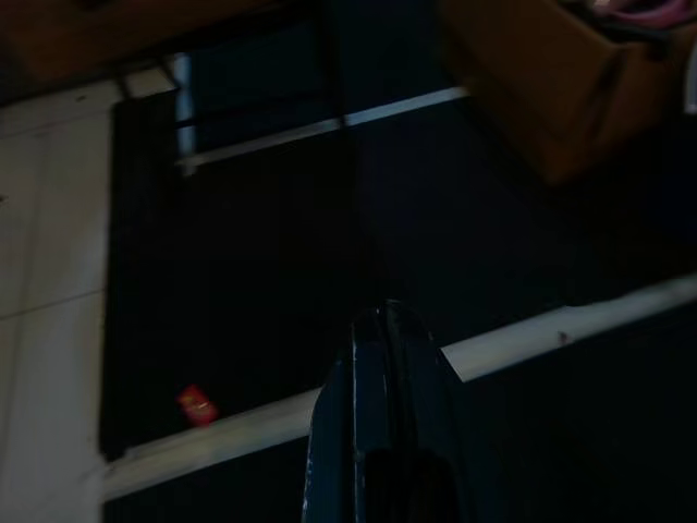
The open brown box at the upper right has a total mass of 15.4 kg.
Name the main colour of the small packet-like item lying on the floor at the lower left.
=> It is mostly red.
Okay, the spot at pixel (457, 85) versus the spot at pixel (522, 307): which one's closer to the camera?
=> the spot at pixel (522, 307)
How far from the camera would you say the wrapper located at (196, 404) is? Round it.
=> about 75cm
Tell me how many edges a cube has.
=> A cube has 12 edges.
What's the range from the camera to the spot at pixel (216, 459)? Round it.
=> about 71cm
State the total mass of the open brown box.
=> 15.4 kg
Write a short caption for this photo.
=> A dim view from above of a dark floor with pale strips, a small bright item and an open box near the corner.
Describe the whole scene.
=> The photo looks down in low light at dark floor areas divided by pale strips, with light tiles along the left side. A small red item lies near one of the strips, and an open brown box with things in it sits at the upper right. A dark gripper reaches in from the bottom edge.
